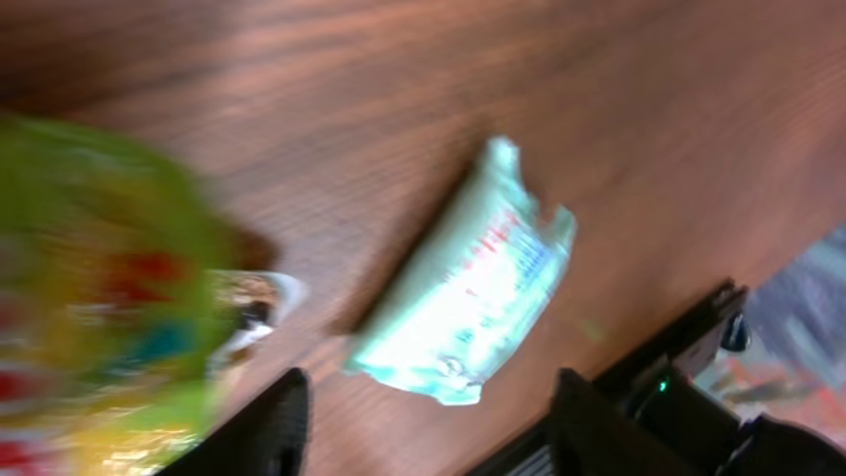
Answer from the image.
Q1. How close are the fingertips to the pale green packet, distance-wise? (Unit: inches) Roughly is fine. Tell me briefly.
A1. 4 inches.

